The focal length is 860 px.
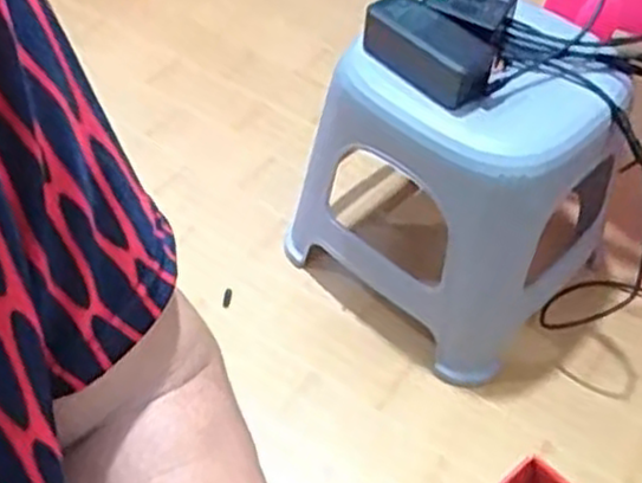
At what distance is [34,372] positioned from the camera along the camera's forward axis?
229 millimetres

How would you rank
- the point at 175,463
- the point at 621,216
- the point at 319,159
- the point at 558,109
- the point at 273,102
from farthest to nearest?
1. the point at 273,102
2. the point at 621,216
3. the point at 319,159
4. the point at 558,109
5. the point at 175,463

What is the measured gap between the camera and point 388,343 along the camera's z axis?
3.330ft

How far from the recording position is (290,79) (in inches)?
52.17

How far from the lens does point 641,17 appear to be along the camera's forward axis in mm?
942

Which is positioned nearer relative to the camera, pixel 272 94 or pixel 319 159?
pixel 319 159

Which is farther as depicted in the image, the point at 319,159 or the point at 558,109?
the point at 319,159

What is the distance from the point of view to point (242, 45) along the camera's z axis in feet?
4.650

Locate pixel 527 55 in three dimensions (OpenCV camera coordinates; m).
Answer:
(0.213, -0.192, 0.886)

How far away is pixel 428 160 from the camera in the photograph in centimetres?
83.4

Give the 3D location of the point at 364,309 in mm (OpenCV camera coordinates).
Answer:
(53, 82, 1039)

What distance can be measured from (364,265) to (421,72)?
24.8 cm

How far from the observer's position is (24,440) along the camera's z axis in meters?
0.235

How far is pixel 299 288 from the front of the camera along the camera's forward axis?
3.486 ft

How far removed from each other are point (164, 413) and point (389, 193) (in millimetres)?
854

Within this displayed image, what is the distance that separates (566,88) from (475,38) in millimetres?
111

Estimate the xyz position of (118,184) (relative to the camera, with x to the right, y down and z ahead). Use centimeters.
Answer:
(-6.0, -1.7, 25.2)

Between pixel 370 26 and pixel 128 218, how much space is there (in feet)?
2.099

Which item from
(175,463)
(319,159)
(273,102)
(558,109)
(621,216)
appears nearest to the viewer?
(175,463)

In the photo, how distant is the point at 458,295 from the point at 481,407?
137mm

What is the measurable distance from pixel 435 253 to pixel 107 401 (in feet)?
2.867

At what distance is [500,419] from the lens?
0.958 metres

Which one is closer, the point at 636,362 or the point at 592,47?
the point at 592,47
